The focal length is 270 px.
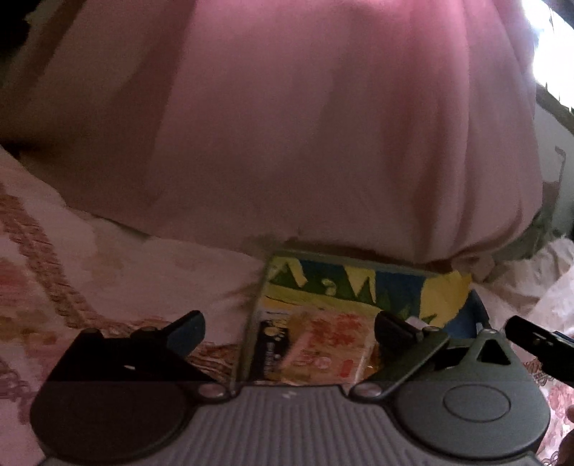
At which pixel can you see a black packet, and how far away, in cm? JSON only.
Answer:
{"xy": [269, 354], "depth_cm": 26.2}

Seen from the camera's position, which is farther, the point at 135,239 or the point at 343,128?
the point at 343,128

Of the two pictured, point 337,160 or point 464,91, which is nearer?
point 464,91

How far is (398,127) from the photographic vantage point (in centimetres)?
44.3

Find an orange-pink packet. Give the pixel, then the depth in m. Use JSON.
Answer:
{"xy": [330, 344], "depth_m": 0.236}

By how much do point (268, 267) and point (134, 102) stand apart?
48.4 centimetres

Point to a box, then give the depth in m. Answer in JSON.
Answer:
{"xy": [358, 283], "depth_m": 0.424}

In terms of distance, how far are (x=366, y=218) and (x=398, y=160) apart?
134 millimetres

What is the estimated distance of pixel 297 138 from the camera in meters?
0.499

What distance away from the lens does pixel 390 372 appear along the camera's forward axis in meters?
0.068

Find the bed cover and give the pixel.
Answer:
[53,251]

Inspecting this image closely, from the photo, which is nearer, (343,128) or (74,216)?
(74,216)

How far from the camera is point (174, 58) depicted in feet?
1.299

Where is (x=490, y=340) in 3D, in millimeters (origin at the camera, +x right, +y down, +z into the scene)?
(79, 36, 78)

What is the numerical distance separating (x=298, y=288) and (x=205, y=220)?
247 millimetres

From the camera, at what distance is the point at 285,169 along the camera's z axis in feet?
1.713

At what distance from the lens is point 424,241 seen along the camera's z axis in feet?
1.605

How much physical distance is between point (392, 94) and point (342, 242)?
1.022 ft

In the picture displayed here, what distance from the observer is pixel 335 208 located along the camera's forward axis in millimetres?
523

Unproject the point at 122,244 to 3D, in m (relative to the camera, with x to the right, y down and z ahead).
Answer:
(-0.276, -0.007, 0.377)

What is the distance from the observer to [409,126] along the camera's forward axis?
427mm
